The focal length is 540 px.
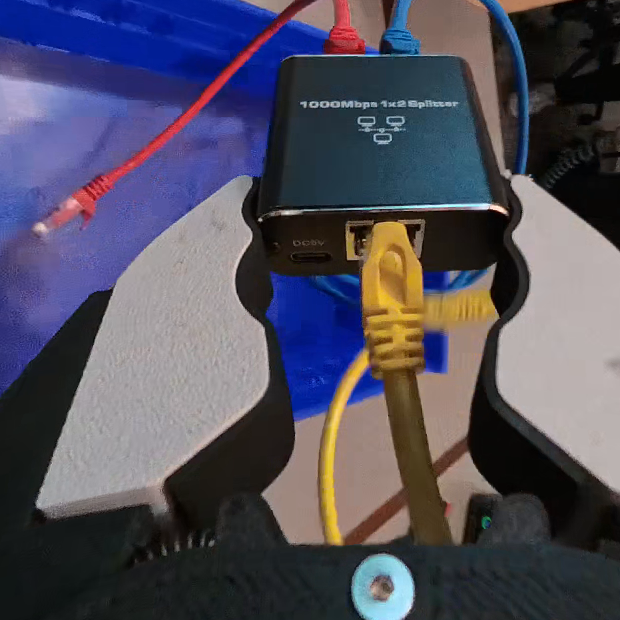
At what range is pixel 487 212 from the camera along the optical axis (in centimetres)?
10.3

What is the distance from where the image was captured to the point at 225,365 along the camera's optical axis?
82mm

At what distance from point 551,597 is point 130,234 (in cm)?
32.3

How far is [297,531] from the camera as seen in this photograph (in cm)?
45.7

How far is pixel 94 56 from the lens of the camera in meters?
0.305

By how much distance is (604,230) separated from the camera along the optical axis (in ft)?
6.082

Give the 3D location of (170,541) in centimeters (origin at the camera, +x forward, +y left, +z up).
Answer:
(7.4, 1.6, -2.6)

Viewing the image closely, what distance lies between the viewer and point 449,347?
55.5 centimetres

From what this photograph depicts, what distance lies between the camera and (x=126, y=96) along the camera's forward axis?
322 mm

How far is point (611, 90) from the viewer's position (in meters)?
1.684

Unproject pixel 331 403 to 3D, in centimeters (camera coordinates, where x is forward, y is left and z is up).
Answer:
(33.5, -1.6, -5.1)

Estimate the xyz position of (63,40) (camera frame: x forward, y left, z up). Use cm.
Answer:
(28.4, 13.0, 14.5)

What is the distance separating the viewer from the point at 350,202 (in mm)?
106
